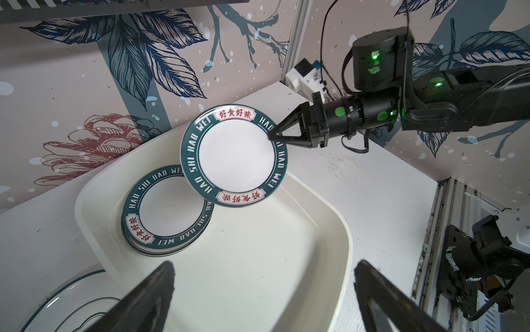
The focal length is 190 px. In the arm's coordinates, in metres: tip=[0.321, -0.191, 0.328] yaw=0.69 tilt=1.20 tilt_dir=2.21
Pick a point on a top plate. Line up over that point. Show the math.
Top plate: at (234, 165)
Going straight down, the gripper lands at: (239, 321)
Offset right in the image ≈ -0.027 m
Offset up in the image ≈ 0.187 m
Image right, in the arm's axes = (cos(yaw), sin(yaw)) = (cos(0.69), sin(0.69)) = (0.771, 0.637)
Image up, in the arm's axes = (-sin(yaw), cos(yaw)) = (-0.637, 0.771)
Move = offset right * image right + offset up * image up = -0.027 * (0.771, 0.637) + 0.187 * (-0.637, 0.771) = (-0.140, 0.127) m
Target = tip + move = (0.321, -0.191) + (-0.140, 0.127) = (0.181, -0.064) m
Length of the move = sqrt((-0.140)^2 + 0.127^2) = 0.189 m
Lined up before moving (within 0.02 m)? 0.189 >= 0.02, so no
